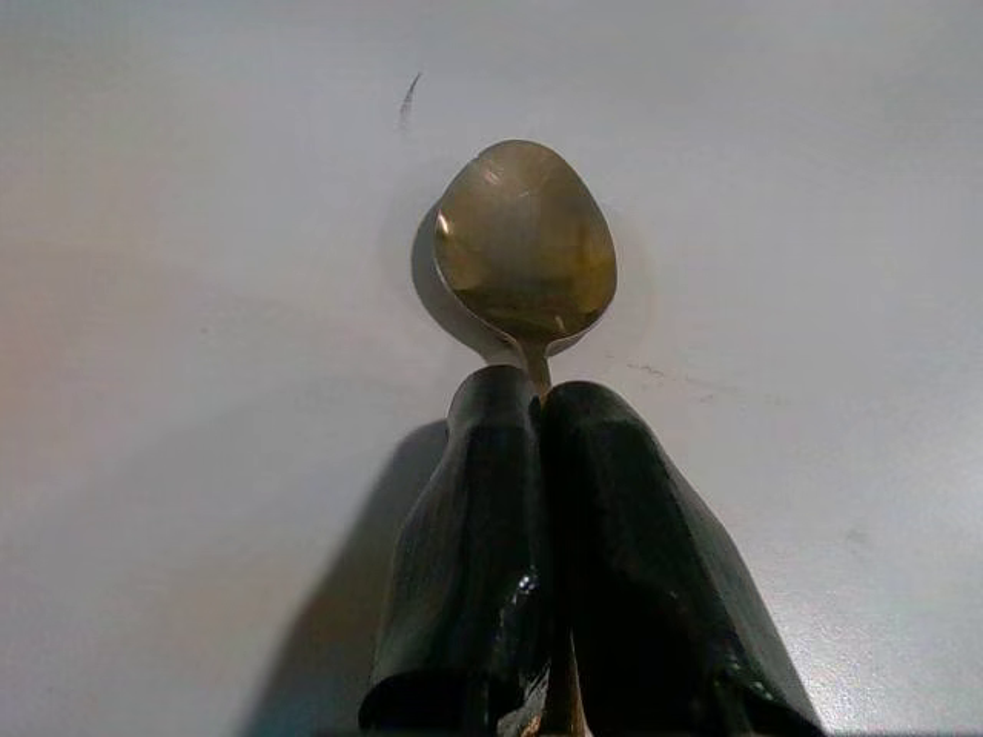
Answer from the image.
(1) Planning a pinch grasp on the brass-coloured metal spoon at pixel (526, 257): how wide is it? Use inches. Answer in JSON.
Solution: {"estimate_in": 1.6}
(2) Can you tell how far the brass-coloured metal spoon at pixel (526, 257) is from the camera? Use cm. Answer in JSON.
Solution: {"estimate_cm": 12.3}
